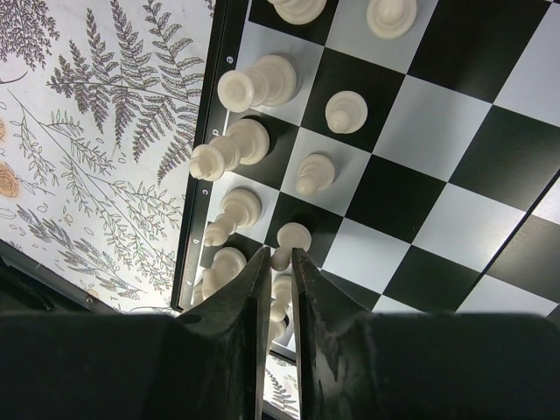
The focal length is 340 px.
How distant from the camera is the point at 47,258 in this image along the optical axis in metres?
0.263

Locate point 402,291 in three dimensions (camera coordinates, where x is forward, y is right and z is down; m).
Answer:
(0.162, 0.056, 0.037)

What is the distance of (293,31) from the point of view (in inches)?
5.02

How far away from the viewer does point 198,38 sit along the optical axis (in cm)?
15.6

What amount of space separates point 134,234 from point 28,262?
0.398 ft

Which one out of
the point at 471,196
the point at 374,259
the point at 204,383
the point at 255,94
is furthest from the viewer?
the point at 374,259

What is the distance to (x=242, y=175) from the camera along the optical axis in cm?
16.0

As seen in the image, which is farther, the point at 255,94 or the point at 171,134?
the point at 171,134

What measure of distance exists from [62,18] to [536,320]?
223 millimetres

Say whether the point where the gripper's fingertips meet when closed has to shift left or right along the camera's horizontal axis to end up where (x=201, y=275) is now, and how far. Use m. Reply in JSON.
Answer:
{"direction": "left", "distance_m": 0.045}

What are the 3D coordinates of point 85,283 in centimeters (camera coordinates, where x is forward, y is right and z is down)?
(26.1, -15.3, 5.3)

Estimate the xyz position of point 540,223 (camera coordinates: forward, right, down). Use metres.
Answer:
(0.130, 0.099, 0.004)

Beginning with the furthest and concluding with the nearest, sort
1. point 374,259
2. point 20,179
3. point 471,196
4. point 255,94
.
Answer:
point 20,179 → point 374,259 → point 471,196 → point 255,94

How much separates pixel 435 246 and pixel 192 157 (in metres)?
0.106

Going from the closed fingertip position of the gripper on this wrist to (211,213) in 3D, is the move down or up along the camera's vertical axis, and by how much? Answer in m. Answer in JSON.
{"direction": "up", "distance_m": 0.020}

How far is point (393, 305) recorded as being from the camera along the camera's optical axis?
167 millimetres

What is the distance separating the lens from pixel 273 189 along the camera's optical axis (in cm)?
15.9

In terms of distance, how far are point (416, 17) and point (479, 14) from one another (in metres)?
0.019

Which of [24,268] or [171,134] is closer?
[171,134]

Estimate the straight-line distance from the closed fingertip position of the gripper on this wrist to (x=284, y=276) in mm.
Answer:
32

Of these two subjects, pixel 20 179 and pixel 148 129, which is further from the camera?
pixel 20 179

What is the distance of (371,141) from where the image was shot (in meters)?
0.136

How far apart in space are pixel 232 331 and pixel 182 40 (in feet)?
0.477

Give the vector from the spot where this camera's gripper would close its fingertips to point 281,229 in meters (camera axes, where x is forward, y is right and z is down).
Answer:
(0.011, 0.001, -0.012)

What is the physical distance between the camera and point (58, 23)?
0.173m

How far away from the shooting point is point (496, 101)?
118 millimetres

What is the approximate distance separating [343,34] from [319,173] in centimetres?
5.1
